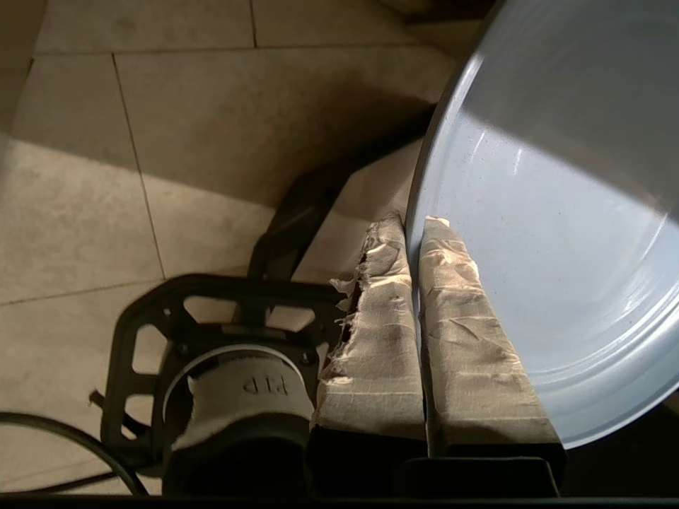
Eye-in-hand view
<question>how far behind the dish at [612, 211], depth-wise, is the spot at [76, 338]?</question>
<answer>548 mm.</answer>
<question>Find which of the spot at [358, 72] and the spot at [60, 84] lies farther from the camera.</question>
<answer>The spot at [358, 72].</answer>
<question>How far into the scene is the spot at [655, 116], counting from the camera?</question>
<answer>170 mm.</answer>
